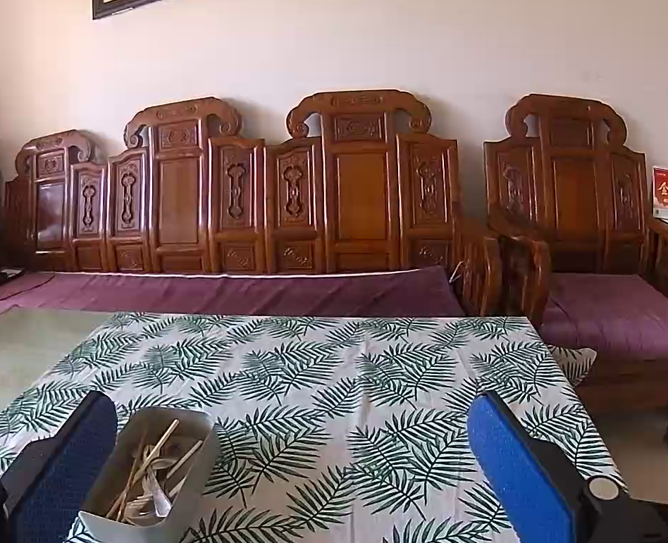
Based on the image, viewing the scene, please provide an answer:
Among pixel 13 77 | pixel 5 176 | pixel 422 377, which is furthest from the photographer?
pixel 5 176

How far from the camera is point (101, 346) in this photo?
0.82m

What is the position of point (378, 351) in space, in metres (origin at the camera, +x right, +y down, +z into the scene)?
(0.083, 0.148, 0.795)

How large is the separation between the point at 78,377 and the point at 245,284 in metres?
0.80

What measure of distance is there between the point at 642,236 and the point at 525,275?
30.41 inches

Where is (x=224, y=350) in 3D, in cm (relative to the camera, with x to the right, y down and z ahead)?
(-21.1, 15.3, 81.3)

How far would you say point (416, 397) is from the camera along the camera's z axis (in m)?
0.65

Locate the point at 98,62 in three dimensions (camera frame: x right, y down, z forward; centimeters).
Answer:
(-102.5, -94.4, 156.1)

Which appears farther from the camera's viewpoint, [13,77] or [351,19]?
[13,77]

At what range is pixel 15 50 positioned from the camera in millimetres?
1558

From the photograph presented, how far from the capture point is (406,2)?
1381mm

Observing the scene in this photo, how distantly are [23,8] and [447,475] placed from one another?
2.54 meters

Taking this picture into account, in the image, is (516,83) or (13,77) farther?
(13,77)

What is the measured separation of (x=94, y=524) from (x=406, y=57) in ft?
5.30

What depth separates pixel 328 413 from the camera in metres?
0.62

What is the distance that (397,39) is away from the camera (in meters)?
1.43

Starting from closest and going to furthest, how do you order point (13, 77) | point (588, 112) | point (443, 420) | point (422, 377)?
point (443, 420), point (422, 377), point (588, 112), point (13, 77)

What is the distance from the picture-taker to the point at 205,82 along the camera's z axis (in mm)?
1557

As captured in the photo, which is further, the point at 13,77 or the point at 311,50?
the point at 13,77

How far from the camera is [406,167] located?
150.1 centimetres

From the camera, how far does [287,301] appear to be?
1.31 meters

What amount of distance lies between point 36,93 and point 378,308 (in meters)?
1.89

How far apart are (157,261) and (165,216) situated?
18.7 cm
